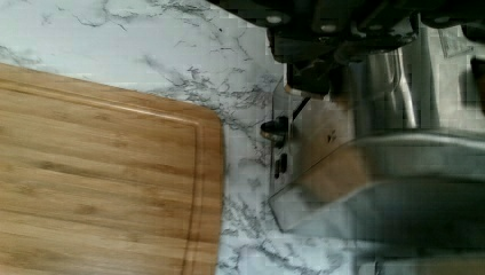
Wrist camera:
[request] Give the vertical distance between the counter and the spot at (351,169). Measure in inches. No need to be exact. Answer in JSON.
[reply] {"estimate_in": 6}
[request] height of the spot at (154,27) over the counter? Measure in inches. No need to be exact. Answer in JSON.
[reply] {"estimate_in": 0}
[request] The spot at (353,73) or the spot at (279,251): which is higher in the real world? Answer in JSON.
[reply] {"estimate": "spot at (353,73)"}
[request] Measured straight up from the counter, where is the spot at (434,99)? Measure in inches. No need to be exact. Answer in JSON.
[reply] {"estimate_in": 7}
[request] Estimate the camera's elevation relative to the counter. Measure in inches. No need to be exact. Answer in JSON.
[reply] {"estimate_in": 13}
